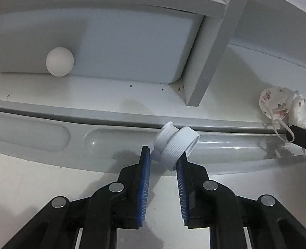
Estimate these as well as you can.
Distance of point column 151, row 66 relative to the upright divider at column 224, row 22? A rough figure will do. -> Straight line: 7 cm.
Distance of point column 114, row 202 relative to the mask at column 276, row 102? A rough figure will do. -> Straight line: 19 cm.
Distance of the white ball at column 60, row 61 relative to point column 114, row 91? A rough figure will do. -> Straight line: 6 cm.
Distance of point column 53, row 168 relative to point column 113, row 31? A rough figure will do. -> Straight line: 11 cm.
